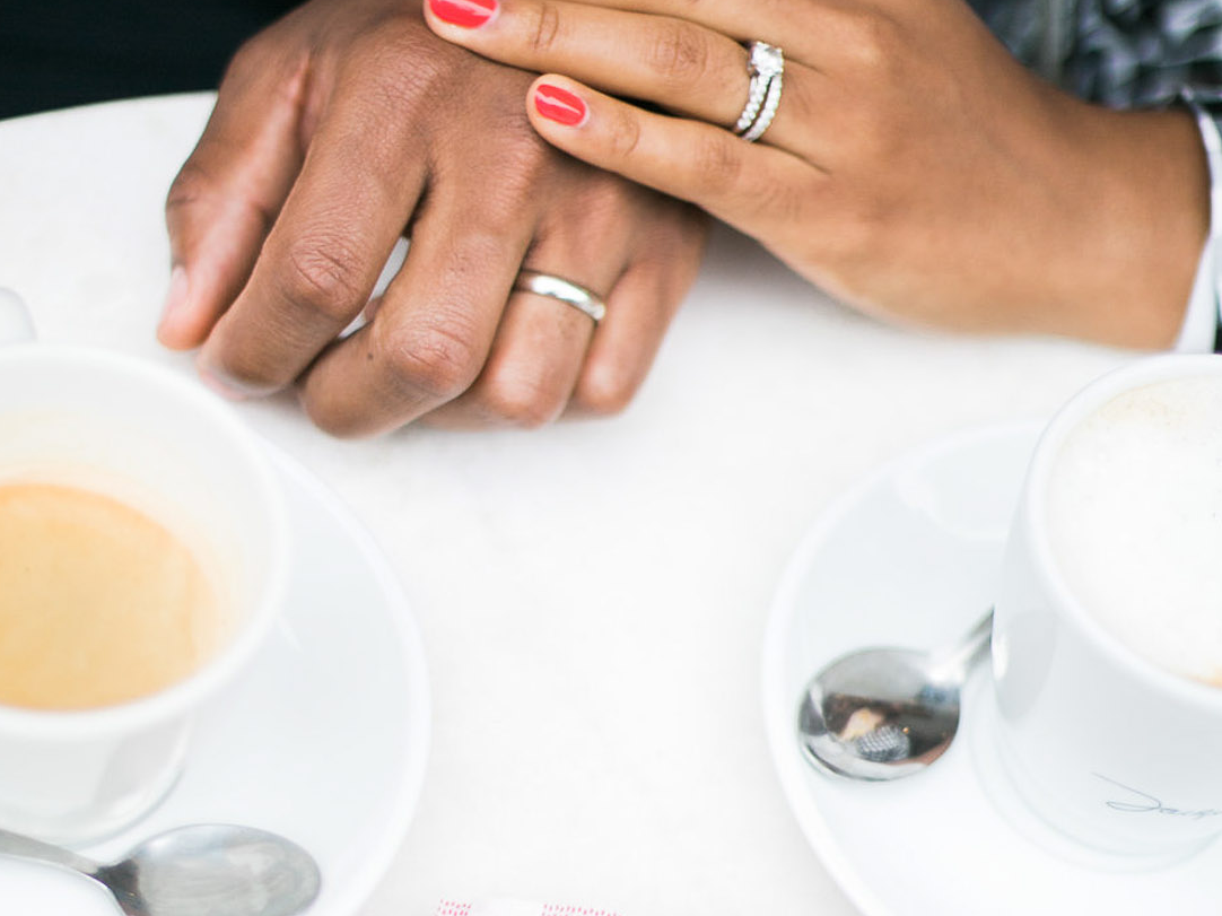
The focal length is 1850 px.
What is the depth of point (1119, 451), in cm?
34.8
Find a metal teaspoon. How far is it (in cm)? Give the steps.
Location: (888, 708)
Opposite edges: (804, 751), (989, 643)
Apparent size = √((989 - 804)² + (751 - 643)²) = 214 px
Real size ≈ 4.5 cm
Distance from the camera = focal length · real size / apparent size = 1850 · 4.5 / 214 = 38.9 cm
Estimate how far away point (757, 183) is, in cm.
43.0
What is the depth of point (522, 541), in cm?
41.6
